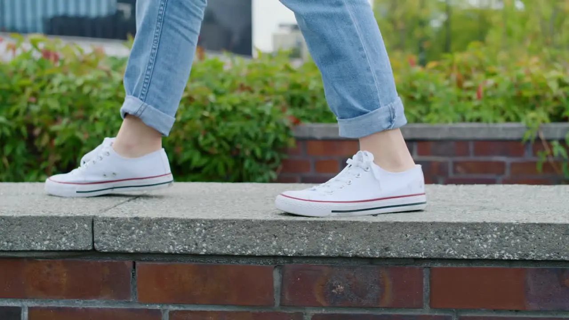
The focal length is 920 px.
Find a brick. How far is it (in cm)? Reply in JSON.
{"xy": [352, 286], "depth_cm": 155.4}
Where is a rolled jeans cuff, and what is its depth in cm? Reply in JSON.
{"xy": [374, 121], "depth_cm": 163.6}
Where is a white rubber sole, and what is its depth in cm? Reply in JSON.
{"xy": [351, 206], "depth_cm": 161.8}
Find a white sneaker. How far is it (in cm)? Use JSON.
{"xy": [359, 192], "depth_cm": 164.2}
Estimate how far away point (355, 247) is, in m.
1.537
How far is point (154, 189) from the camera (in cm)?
190.1
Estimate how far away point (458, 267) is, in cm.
153.5
